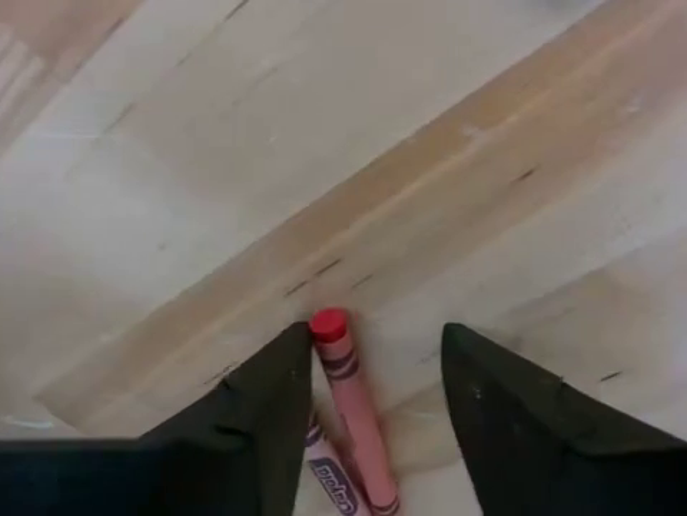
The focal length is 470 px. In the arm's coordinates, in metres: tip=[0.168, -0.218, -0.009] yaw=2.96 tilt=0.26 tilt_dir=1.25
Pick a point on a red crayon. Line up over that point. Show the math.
Red crayon: pixel (351, 409)
Spot straight below the gripper: (379, 343)
Gap right in the picture: about -0.007 m
Gap up in the picture: about -0.013 m
Picture right, in the arm's axes = (cos(yaw), sin(yaw)) = (cos(2.96), sin(2.96)) = (-0.984, 0.181)
Picture up, in the arm's axes = (-sin(yaw), cos(yaw)) = (-0.181, -0.984)
Move = gap right * picture right + gap up * picture up = -0.007 * (-0.984, 0.181) + (-0.013) * (-0.181, -0.984) = (0.009, 0.012) m
New position = tip + move = (0.168, -0.218) + (0.009, 0.012) = (0.177, -0.206) m
Distance to move = sqrt(0.009^2 + 0.012^2) = 0.015 m
Already lined up (within 0.02 m)? 0.015 < 0.02, so yes
